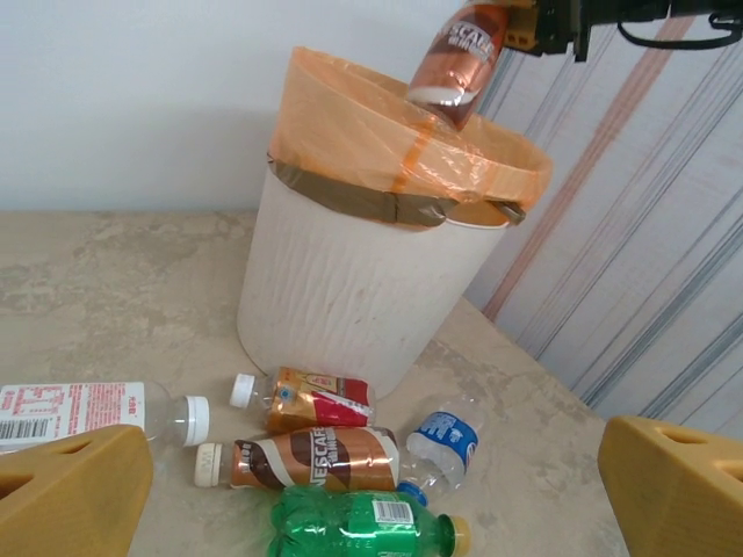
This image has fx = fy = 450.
Question: To move the view from the white cap at (244,382) over to the brown bottle at (457,66), should the camera pan left or right?
Answer: Right

Question: With x increasing rightward in the image, would sorting the list [the white cap at (244,382), the brown bottle at (457,66)] by ascending x leave it unchanged?
Answer: Yes

